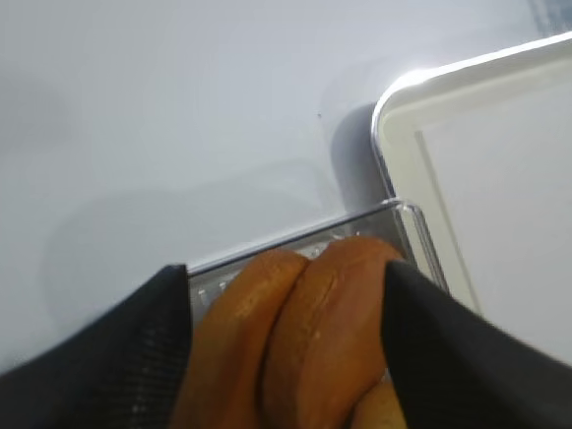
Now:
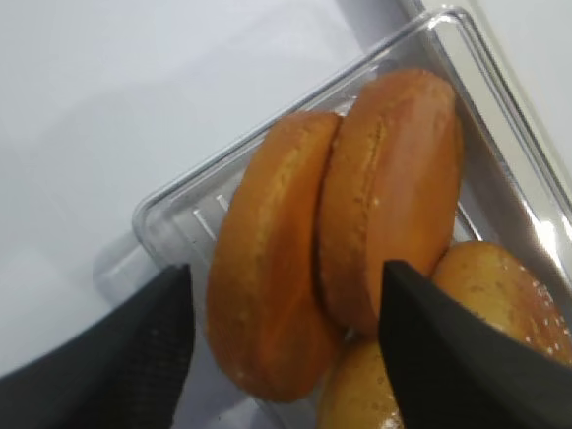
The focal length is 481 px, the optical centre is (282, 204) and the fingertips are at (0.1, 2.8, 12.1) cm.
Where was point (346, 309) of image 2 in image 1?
[277, 413]
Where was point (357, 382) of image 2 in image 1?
out of view
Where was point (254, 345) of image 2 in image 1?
[198, 425]
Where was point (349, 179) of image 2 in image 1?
[301, 313]
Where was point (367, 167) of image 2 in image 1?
[316, 307]
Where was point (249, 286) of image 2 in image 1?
[207, 377]
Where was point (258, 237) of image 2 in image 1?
[222, 340]
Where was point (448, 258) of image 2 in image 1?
[373, 392]
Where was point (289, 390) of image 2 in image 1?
out of view
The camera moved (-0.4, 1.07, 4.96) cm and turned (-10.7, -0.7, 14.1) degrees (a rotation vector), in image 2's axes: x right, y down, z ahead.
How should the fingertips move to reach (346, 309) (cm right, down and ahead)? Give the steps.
In image 1: (277, 413)
Lens distortion: small
Without the rotation = (277, 413) rotated by (10.7, 0.7, -14.1) degrees = (320, 309)
Shift in x = 320 - 346 = -26 px
Pixels from centre = 320 - 282 = 38 px
Depth = (focal length * move right - pixels from centre * move ahead) / shift = (481 * (-0.4) - 38 * 4.96) / (-26) = (-192.4 - 188.48) / (-26) = -380.88 / (-26) = 14.6 cm
Right of the camera = (x - centre x) * depth / focal length = (346 - 282) * 14.6 / 481 = 1.9 cm
Down from the camera = (y - centre y) * depth / focal length = (309 - 204) * 14.6 / 481 = 3.2 cm
From the fingertips = (right, down, depth) - fingertips = (1.9, 3.2, 14.6) - (0.1, 2.8, 12.1) = (1.8, 0.4, 2.5) cm
Between the fingers? no
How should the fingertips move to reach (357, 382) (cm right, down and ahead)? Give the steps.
In image 1: out of view, so can't triangulate
Depth ≈ 16.8 cm
Right of the camera = (x - centre x) * depth / focal length = (357 - 282) * 16.8 / 481 = 2.6 cm
Down from the camera = (y - centre y) * depth / focal length = (382 - 204) * 16.8 / 481 = 6.2 cm
From the fingertips = (right, down, depth) - fingertips = (2.6, 6.2, 16.8) - (0.1, 2.8, 12.1) = (2.5, 3.4, 4.7) cm
Between the fingers? no
